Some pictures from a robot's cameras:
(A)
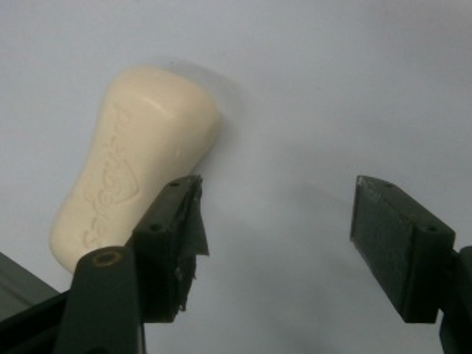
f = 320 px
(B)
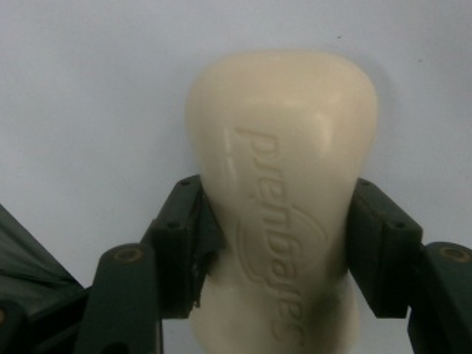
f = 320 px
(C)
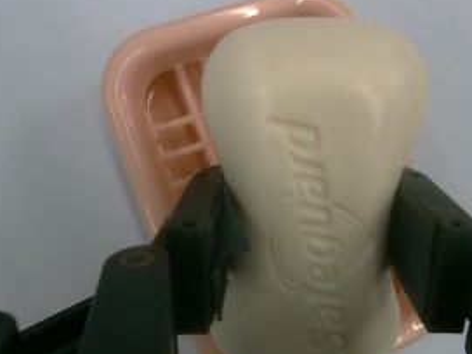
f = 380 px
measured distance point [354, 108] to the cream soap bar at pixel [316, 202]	2.1 cm
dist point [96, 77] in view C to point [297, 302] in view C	11.0 cm
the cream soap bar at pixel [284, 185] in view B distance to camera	7.8 cm
